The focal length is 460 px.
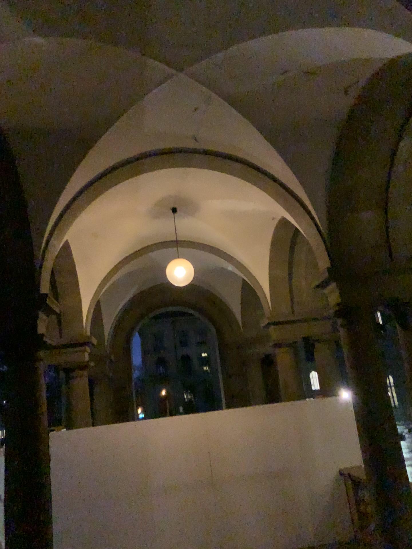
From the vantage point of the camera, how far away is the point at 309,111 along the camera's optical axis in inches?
178

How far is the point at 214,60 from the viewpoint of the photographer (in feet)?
13.0

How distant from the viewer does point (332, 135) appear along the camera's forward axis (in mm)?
4762

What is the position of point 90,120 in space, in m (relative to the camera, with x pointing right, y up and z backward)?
(-1.11, 1.44, -4.42)

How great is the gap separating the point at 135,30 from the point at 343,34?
5.19 feet

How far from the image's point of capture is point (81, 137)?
460 centimetres

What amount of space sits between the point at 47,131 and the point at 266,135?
7.43ft

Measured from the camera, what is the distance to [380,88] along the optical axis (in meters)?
4.11

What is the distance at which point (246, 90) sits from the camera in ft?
14.2

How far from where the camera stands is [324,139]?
4848 millimetres

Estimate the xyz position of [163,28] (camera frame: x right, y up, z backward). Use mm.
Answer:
(-327, 1876, -3561)

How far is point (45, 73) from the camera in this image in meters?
3.64

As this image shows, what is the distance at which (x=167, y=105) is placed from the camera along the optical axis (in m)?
4.52

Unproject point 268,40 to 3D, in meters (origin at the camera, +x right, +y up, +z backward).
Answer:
(0.51, 1.85, -3.71)
